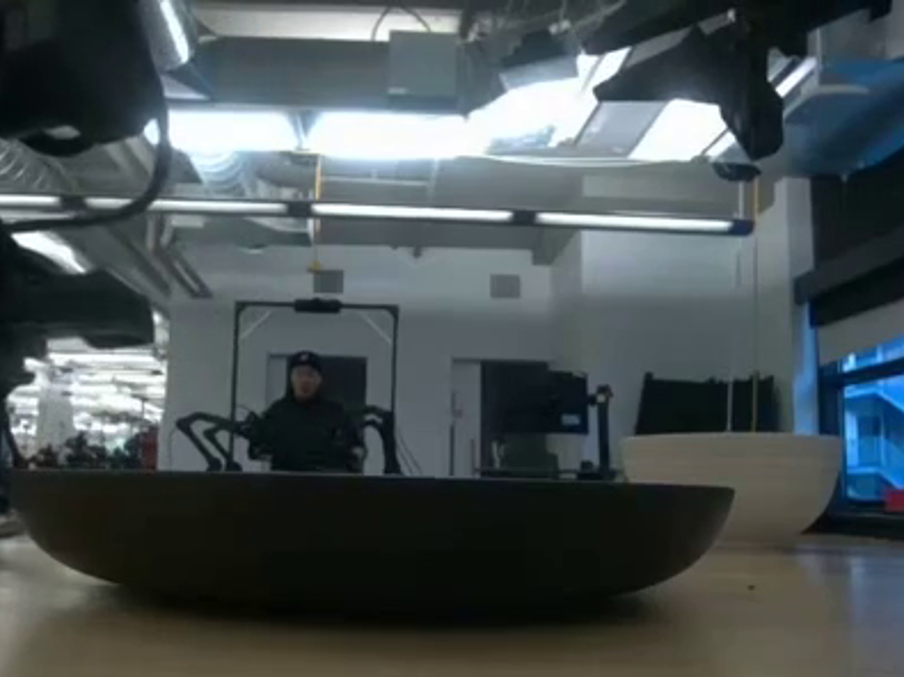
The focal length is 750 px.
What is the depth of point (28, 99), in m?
0.268
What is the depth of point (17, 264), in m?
0.342
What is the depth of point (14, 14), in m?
0.250
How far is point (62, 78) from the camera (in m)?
0.259
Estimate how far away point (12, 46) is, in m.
0.254
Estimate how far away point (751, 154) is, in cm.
44.3
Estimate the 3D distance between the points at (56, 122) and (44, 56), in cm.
3.2
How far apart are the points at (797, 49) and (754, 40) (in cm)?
2.4
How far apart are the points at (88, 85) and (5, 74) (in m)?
0.029
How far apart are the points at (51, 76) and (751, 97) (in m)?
0.387
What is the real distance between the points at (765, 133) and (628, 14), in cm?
11.0
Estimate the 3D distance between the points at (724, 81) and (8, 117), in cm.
35.5
